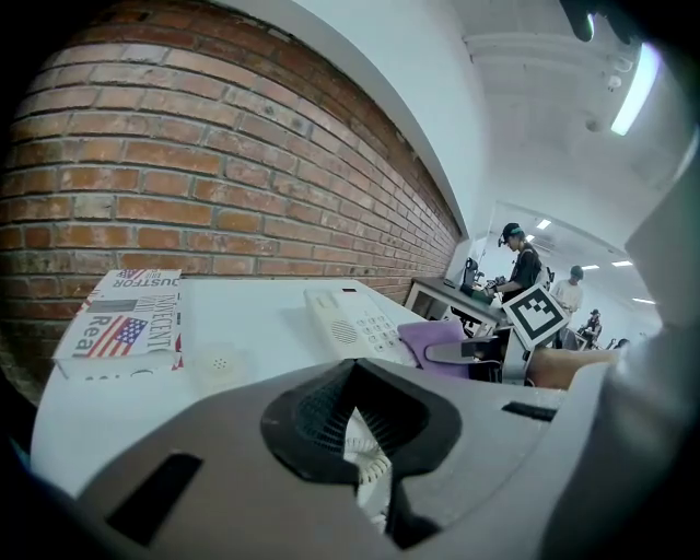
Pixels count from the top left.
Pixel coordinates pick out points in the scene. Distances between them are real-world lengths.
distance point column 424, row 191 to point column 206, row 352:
1201 mm.
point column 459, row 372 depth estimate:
190 mm.
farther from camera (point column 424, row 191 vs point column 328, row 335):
Point column 424, row 191.
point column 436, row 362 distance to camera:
213 mm.
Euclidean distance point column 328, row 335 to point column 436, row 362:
167 mm.
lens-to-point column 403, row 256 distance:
1043 mm.
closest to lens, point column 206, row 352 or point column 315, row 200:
Point column 206, row 352.
